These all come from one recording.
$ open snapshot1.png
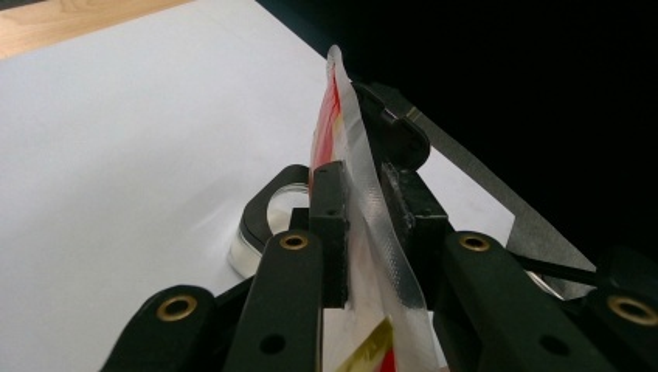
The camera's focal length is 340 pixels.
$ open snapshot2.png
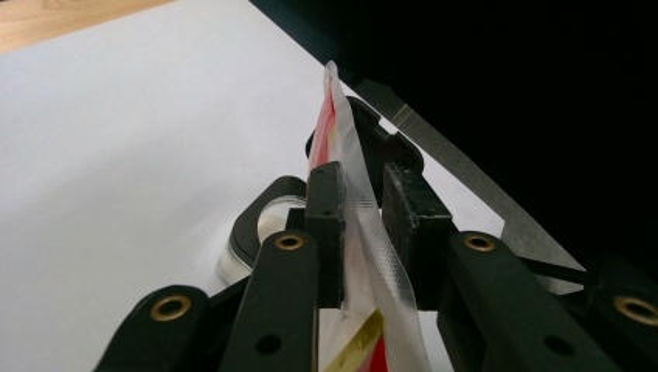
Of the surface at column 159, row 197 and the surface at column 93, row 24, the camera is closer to the surface at column 159, row 197.
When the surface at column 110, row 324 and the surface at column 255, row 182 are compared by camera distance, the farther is the surface at column 255, row 182.
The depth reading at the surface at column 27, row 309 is 21.9cm.
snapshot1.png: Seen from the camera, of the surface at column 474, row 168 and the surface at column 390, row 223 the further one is the surface at column 474, row 168.
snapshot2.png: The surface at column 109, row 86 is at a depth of 31.9cm.
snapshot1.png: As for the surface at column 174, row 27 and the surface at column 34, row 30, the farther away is the surface at column 174, row 27.
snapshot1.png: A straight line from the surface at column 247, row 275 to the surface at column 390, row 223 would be 20.6cm long.
